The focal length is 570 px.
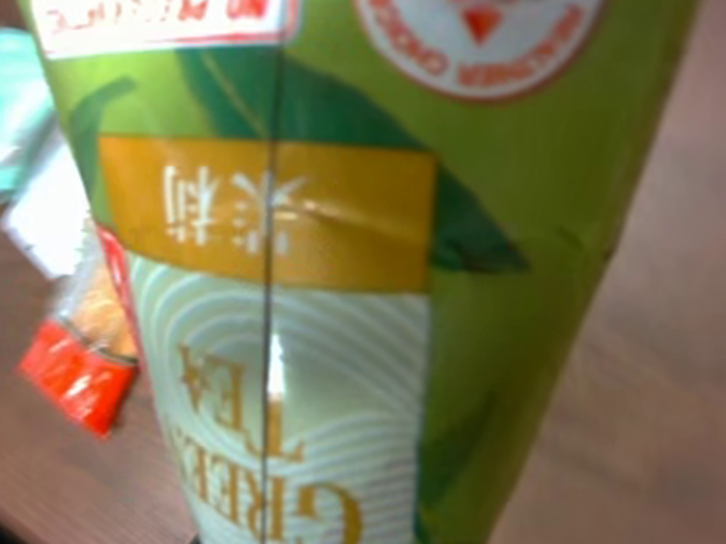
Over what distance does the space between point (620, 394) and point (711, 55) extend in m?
0.20

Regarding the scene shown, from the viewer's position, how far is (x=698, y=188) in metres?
0.33

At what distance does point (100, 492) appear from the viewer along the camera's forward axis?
17.25 inches

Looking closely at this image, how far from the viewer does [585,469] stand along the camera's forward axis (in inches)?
13.86

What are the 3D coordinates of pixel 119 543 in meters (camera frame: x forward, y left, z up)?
(0.437, 0.190, -0.211)

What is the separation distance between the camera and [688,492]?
13.36 inches

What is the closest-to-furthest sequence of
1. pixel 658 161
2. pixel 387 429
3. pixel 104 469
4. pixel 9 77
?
pixel 387 429
pixel 658 161
pixel 9 77
pixel 104 469

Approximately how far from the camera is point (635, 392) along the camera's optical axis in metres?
0.34

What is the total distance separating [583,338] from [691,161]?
0.12 meters

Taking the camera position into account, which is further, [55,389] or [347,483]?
[55,389]

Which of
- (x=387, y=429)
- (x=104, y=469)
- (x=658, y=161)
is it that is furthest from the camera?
(x=104, y=469)

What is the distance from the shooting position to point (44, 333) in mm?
400

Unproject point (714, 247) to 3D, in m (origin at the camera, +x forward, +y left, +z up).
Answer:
(0.328, -0.198, 0.014)

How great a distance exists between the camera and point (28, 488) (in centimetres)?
45.5

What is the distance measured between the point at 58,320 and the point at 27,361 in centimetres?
4.4

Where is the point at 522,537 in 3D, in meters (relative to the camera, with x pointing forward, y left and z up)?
(0.363, -0.099, -0.166)

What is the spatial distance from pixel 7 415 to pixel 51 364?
0.10m

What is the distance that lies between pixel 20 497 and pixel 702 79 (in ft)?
1.89

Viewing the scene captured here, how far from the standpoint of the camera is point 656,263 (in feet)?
1.10

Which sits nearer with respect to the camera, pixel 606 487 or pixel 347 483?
pixel 347 483

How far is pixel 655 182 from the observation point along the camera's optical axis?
33.3 cm

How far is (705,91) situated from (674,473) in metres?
0.22
